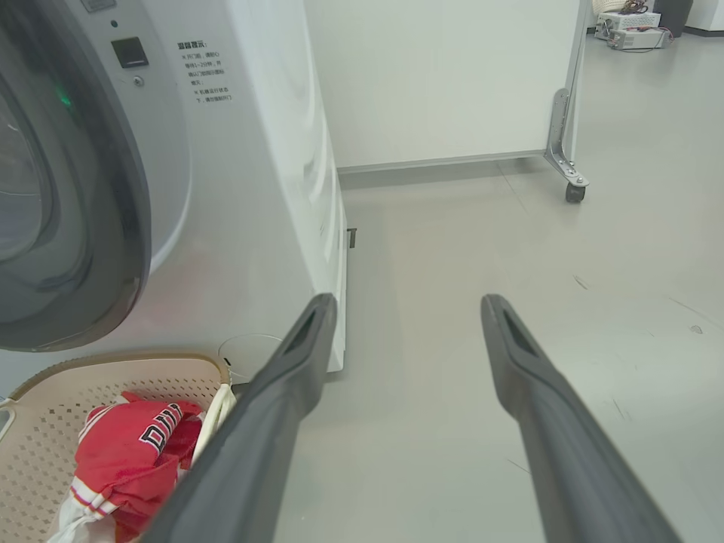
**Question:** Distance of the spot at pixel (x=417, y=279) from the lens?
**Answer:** Depth: 72.1 cm.

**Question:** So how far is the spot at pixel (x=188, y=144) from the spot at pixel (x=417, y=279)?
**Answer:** Just about 48.9 cm.

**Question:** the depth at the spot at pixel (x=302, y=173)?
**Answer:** Around 42.0 cm.

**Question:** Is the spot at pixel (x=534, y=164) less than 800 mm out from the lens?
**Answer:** no

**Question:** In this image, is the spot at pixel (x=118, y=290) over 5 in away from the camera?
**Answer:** yes

